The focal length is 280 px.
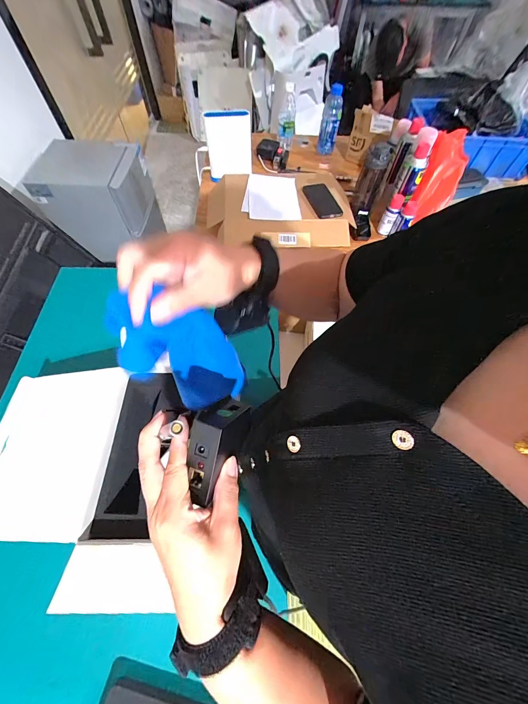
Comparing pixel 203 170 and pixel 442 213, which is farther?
pixel 203 170

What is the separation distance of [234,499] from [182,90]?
2539 mm

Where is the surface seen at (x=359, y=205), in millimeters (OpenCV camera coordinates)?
(332, -508, 982)

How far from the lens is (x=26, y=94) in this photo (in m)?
1.150

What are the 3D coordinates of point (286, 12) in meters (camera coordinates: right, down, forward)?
(0.111, -1.640, 1.364)

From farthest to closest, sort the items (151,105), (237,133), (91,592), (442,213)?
(151,105)
(237,133)
(91,592)
(442,213)

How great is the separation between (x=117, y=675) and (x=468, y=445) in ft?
1.843

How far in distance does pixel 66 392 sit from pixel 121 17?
90.19 inches

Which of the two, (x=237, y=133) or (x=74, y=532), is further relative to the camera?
(x=237, y=133)

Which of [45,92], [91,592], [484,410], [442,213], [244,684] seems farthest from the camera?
[45,92]

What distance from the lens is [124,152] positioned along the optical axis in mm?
1110

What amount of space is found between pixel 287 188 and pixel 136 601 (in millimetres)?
1017

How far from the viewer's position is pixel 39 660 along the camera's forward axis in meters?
0.495

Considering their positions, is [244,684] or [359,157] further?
[359,157]

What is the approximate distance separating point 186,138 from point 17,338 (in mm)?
1897

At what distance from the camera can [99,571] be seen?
352mm

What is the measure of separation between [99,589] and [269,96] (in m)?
2.311

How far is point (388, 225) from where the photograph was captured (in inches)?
35.77

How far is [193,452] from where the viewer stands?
224mm

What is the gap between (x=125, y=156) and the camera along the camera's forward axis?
1100mm

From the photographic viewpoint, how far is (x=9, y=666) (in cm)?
47.9

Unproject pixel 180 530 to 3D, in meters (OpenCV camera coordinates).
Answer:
(-0.058, 0.125, 0.198)

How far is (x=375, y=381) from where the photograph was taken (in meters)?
0.330
